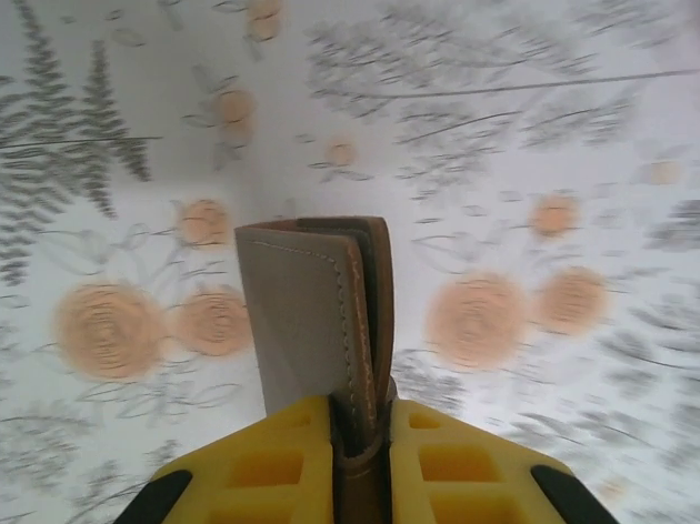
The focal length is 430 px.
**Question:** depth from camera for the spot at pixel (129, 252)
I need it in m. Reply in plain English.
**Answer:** Measured from the camera, the spot at pixel (129, 252) is 0.164 m away.

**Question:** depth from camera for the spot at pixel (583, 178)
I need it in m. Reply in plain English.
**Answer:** Measured from the camera, the spot at pixel (583, 178) is 0.174 m away.

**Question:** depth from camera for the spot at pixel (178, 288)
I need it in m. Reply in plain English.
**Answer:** Measured from the camera, the spot at pixel (178, 288) is 0.168 m away.

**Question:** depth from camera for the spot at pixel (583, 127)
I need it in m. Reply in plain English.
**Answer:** Measured from the camera, the spot at pixel (583, 127) is 0.170 m away.

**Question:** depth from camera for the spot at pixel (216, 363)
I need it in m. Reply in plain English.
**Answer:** Measured from the camera, the spot at pixel (216, 363) is 0.175 m away.

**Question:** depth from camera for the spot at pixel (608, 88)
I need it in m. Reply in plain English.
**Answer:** Measured from the camera, the spot at pixel (608, 88) is 0.168 m away.

